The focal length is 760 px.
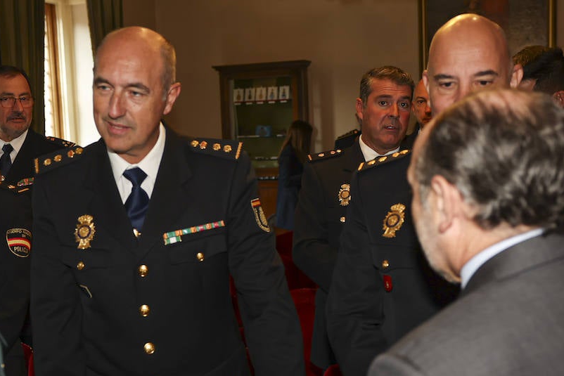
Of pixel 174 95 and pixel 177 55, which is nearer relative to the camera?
pixel 174 95

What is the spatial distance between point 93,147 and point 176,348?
623 mm

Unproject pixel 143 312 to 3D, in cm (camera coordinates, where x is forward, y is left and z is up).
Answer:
(190, 35, -32)

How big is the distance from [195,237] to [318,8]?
764cm

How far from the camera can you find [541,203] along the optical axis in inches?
40.5

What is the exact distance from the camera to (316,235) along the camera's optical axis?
331 centimetres

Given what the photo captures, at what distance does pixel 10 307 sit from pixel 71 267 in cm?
68

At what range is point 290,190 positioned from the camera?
643cm

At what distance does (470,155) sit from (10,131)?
12.5 feet

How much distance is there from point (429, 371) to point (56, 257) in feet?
4.27

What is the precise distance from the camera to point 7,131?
435cm

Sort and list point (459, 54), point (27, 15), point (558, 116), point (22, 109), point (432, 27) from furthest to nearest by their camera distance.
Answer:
point (432, 27)
point (27, 15)
point (22, 109)
point (459, 54)
point (558, 116)

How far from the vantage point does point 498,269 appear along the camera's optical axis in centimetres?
104

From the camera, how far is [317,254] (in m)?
3.12

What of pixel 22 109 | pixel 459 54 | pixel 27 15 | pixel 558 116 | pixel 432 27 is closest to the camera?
pixel 558 116

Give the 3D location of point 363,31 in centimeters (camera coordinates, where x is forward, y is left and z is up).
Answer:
(912, -97, 186)

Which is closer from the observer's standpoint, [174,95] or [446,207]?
[446,207]

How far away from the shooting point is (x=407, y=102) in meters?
3.44

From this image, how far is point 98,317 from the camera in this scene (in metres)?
1.95

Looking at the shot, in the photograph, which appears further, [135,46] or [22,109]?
[22,109]

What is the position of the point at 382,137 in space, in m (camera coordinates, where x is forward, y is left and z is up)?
(3.41, -0.45, 0.22)

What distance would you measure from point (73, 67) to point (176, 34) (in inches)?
71.8

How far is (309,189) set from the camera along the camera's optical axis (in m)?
3.47
